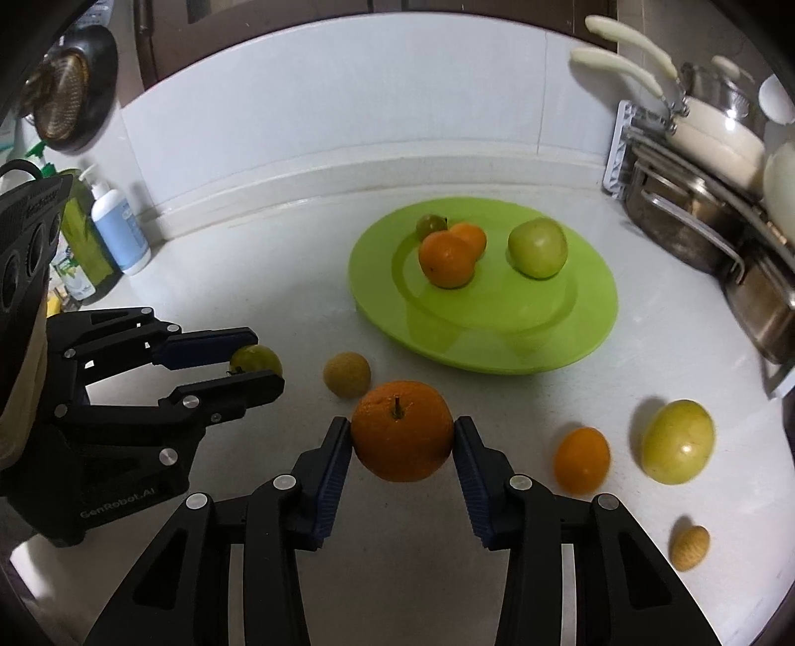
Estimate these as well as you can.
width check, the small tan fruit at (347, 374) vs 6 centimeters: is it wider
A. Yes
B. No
B

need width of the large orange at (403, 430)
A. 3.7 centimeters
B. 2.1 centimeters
A

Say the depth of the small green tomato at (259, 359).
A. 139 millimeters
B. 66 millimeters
A

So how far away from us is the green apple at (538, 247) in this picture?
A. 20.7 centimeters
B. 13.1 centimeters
A

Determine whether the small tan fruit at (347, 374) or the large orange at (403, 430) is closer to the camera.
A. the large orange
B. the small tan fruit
A

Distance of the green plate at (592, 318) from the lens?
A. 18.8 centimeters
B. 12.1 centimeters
A

